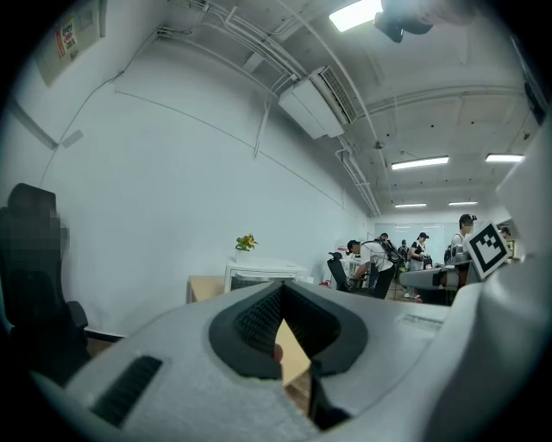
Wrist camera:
Tell me whether the surface at (178, 190) is closer to the camera than the surface at (303, 209). (yes/no)
Yes.

What's the depth to the surface at (210, 167)?
107.0 cm.

Can you see whether the surface at (207, 228) or the surface at (301, 211) is farther from the camera?
The surface at (301, 211).

Depth comparison between the surface at (204, 177) and the surface at (303, 240): which is farther?
The surface at (303, 240).

Distance from the surface at (207, 228) to the surface at (210, 167)?
56.2 cm.

